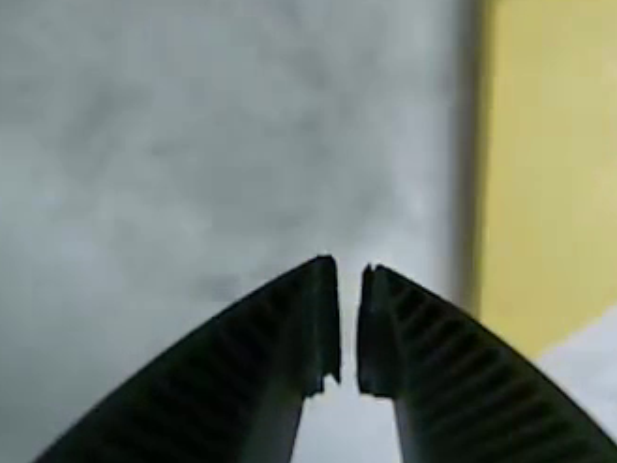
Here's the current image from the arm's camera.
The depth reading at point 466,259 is 0.128 meters.
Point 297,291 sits 0.120 meters from the camera.
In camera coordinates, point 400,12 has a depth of 0.106 meters.
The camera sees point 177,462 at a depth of 0.093 meters.
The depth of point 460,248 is 0.127 meters.
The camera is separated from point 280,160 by 0.121 meters.
